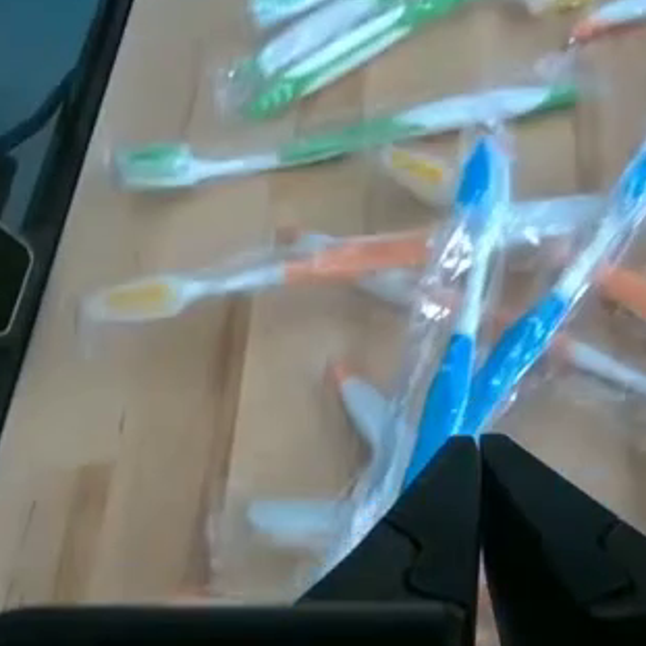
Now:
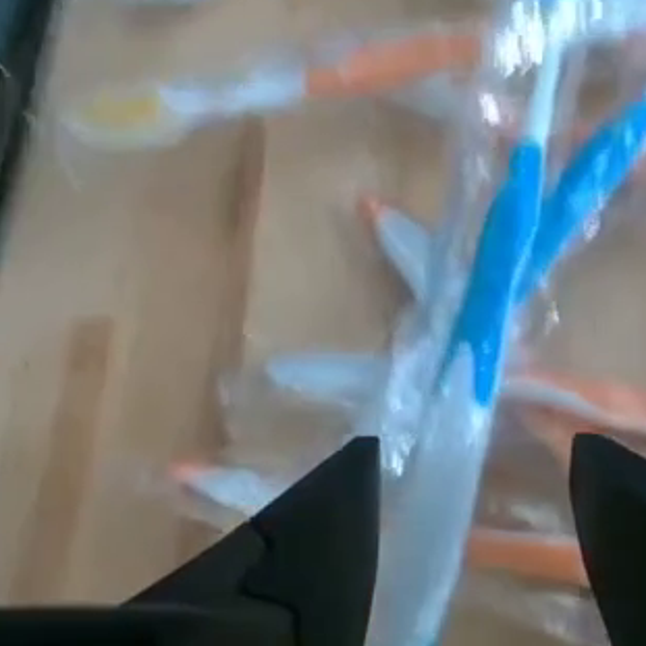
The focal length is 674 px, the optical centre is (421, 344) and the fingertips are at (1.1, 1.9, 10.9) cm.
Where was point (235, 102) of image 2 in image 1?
[227, 287]
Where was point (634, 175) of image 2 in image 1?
[546, 354]
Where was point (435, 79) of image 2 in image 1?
[391, 274]
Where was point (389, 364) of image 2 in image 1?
[351, 511]
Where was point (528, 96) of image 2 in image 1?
[462, 294]
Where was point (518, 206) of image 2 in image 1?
[454, 378]
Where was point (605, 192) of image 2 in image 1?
[523, 366]
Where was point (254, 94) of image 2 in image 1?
[243, 281]
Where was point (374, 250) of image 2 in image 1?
[340, 410]
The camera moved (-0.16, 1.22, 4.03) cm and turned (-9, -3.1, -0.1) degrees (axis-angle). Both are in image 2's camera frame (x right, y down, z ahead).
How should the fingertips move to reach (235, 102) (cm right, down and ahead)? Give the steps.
In image 1: (227, 287)
Lens distortion: small
Without the rotation = (227, 287) rotated by (9, 3.1, 0.1) degrees = (262, 179)
Disparity in y = 179 − 102 = 77 px
Pixels from centre = 179 − 344 = -165 px
Depth = (focal length × move down − pixels from centre × move ahead) ÷ disparity = (674 × 1.22 − (-165) × 4.03) ÷ 77 = (822.28 − (-664.95)) ÷ 77 = 1487.23 ÷ 77 = 19.3 cm
Right of the camera = (x − centre x) × depth ÷ focal length = (235 − 421) × 19.3 ÷ 674 = -5.3 cm
Down from the camera = (y − centre y) × depth ÷ focal length = (102 − 344) × 19.3 ÷ 674 = -6.9 cm
From the fingertips = (right, down, depth) − fingertips = (-5.3, -6.9, 19.3) − (1.1, 1.9, 10.9) = (-6.4, -8.8, 8.4) cm
Is that point where the fingertips would close? no
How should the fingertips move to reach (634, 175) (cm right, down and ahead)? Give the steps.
In image 1: (546, 354)
Lens distortion: small
Without the rotation = (546, 354) rotated by (9, 3.1, 0.1) degrees = (586, 247)
Disparity in y = 247 − 175 = 72 px
Pixels from centre = 247 − 344 = -97 px
Depth = (focal length × move down − pixels from centre × move ahead) ÷ disparity = (674 × 1.22 − (-97) × 4.03) ÷ 72 = (822.28 − (-390.91)) ÷ 72 = 1213.19 ÷ 72 = 16.8 cm
Right of the camera = (x − centre x) × depth ÷ focal length = (634 − 421) × 16.8 ÷ 674 = 5.3 cm
Down from the camera = (y − centre y) × depth ÷ focal length = (175 − 344) × 16.8 ÷ 674 = -4.2 cm
From the fingertips = (right, down, depth) − fingertips = (5.3, -4.2, 16.8) − (1.1, 1.9, 10.9) = (4.2, -6.1, 5.9) cm
Is that point where the fingertips would close? no
